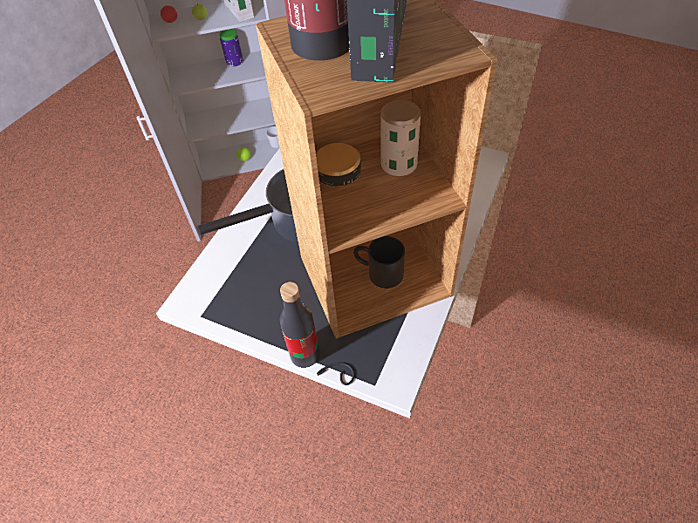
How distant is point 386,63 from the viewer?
673mm

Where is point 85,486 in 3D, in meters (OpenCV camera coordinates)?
(-0.885, 0.757, 1.832)

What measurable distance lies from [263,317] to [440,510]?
39.60 inches

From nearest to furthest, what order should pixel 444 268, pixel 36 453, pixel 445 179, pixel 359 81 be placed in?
pixel 359 81 < pixel 445 179 < pixel 444 268 < pixel 36 453

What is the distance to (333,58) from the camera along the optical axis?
734 millimetres

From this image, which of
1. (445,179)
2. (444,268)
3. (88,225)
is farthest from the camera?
(88,225)

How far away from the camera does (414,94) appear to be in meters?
0.988

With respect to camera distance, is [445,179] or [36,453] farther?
[36,453]

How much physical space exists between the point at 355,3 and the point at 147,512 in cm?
173.2

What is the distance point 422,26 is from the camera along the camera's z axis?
0.771 meters

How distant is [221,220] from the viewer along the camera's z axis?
116.8 cm

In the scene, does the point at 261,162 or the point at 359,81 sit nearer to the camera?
the point at 359,81

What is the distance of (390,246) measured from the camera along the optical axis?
1169 millimetres

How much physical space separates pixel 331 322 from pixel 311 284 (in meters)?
0.140

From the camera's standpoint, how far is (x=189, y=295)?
1196mm

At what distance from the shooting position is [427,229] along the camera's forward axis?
1.158 m

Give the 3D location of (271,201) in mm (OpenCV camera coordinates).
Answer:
(-182, -141, 1290)

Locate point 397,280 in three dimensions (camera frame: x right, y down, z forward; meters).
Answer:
(0.103, 0.040, 1.159)

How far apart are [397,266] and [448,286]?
0.120 m

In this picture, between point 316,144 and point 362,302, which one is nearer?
point 316,144

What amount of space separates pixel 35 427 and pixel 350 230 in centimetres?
167.8

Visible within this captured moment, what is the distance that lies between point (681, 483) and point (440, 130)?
1.536 metres

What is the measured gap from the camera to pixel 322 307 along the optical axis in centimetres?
115.8
